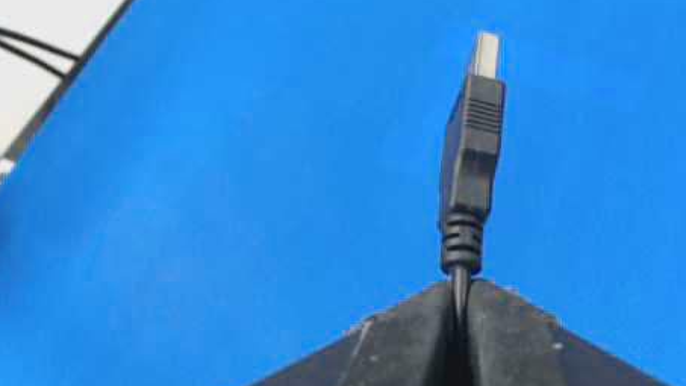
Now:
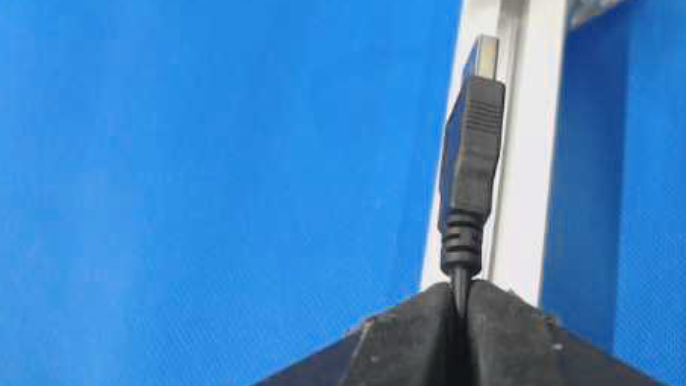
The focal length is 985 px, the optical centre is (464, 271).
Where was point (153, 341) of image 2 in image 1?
out of view
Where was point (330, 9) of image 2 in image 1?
out of view
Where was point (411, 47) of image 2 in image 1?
out of view
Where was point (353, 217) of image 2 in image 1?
out of view
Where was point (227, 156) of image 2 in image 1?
[654, 310]
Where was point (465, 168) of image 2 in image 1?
moved
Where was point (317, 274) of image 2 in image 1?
out of view
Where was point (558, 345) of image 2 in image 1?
on the gripper
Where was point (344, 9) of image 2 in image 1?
out of view
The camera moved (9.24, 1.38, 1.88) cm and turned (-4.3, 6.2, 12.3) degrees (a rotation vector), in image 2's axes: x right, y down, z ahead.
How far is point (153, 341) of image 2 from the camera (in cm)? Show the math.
In image 1: out of view, so can't triangulate
Depth by eye ≈ 25.8 cm
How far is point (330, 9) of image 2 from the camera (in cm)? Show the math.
In image 1: out of view, so can't triangulate
Depth by eye ≈ 31.0 cm
